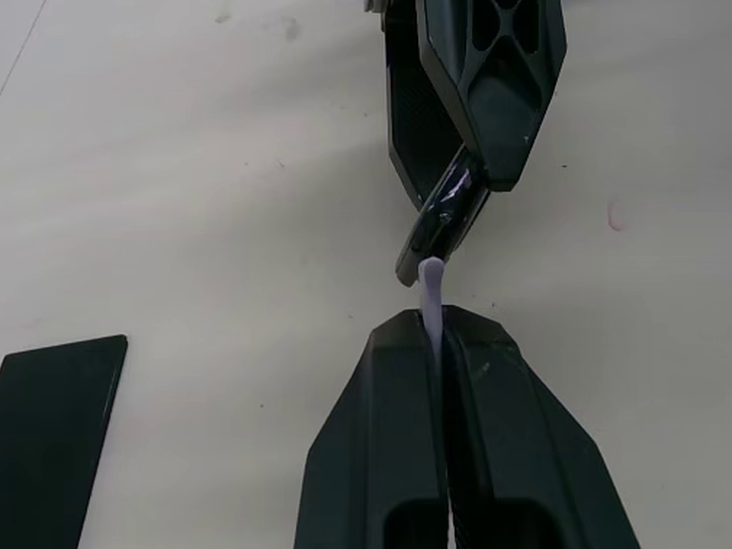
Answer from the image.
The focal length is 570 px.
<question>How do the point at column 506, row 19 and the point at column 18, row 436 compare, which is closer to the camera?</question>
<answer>The point at column 506, row 19.</answer>
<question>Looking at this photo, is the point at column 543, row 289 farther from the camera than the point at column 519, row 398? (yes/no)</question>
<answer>Yes.</answer>
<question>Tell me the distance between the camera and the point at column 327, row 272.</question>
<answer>8.2 inches.</answer>
